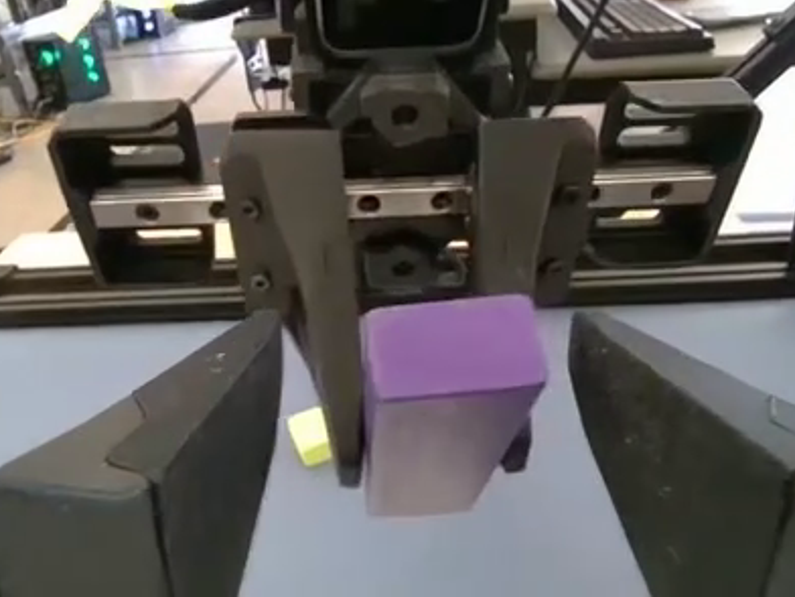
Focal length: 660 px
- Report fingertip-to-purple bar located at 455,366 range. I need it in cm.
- 1.8 cm
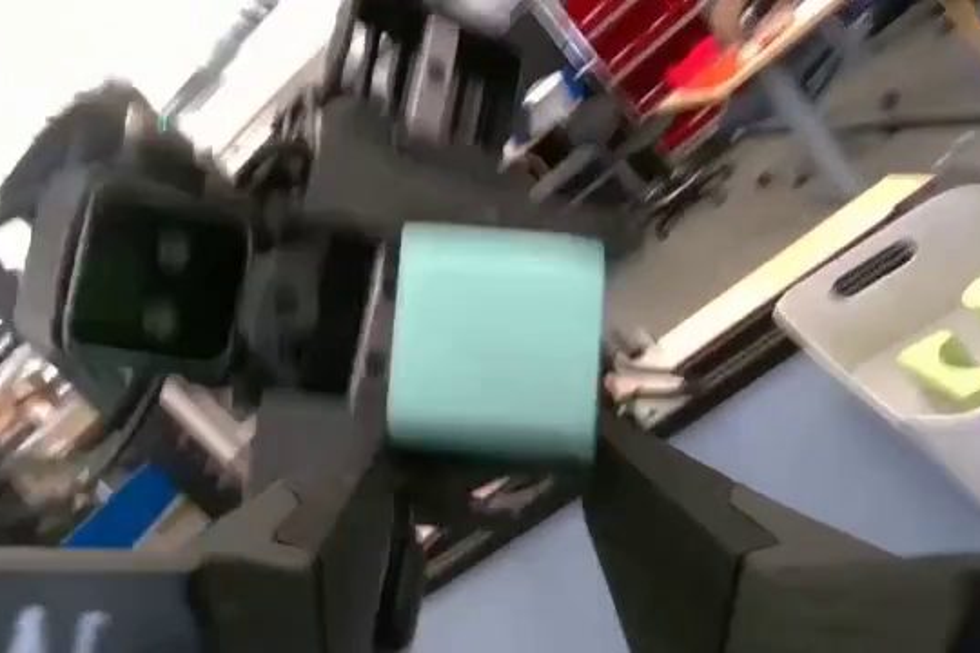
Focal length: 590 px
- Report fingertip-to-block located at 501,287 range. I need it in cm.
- 3.1 cm
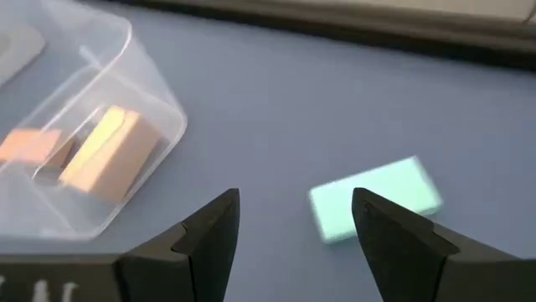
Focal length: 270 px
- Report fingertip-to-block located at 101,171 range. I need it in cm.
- 12.9 cm
